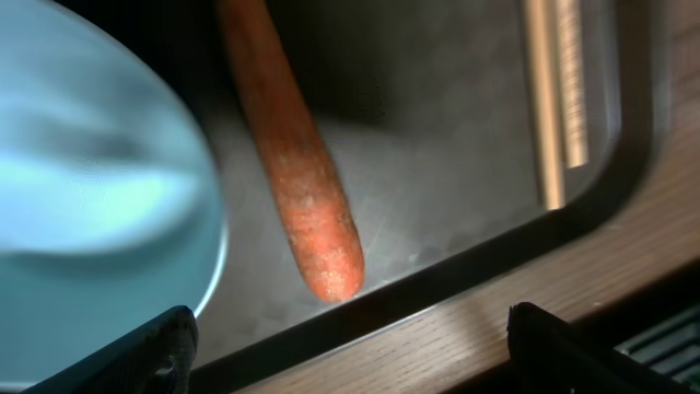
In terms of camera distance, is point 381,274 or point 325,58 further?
point 381,274

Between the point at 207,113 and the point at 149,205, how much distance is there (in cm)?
4.6

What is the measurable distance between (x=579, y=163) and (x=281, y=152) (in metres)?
0.14

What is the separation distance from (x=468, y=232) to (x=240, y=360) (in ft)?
0.43

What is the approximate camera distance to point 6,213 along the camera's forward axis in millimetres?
136

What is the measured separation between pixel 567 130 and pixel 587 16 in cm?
4.8

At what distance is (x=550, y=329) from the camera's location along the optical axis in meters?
0.08

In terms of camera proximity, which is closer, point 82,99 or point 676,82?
point 82,99

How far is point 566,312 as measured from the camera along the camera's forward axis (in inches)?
8.51

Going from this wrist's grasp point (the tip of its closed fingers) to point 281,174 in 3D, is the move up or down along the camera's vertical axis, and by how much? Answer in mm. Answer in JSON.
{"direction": "up", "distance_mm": 42}

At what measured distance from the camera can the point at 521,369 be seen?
0.09 meters

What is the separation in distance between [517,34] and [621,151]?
0.270 ft

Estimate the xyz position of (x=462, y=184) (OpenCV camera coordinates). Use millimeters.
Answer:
(52, -6, 168)

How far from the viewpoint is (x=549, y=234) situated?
17.8 cm

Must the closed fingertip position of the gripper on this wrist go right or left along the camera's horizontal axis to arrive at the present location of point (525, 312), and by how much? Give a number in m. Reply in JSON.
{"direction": "right", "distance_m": 0.044}

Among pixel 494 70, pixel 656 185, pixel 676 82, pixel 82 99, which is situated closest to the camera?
pixel 82 99

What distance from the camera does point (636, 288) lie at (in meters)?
0.22

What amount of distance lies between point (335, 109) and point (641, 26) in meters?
0.13

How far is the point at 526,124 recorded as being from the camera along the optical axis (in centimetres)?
16.4

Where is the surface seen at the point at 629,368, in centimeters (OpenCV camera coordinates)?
(4.8, 2.9, 6.0)

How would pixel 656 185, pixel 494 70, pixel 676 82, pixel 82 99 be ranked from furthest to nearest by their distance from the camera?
pixel 656 185 → pixel 676 82 → pixel 494 70 → pixel 82 99

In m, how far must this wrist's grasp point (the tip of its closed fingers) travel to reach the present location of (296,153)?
0.06

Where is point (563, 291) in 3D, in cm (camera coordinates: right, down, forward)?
(12.6, 5.6, 21.0)

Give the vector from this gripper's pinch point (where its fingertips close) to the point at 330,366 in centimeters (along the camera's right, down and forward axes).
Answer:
(-1.1, 6.0, 10.1)

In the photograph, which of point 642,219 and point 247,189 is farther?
point 642,219

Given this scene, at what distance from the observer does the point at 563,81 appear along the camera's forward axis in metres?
0.15

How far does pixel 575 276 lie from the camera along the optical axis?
207 millimetres
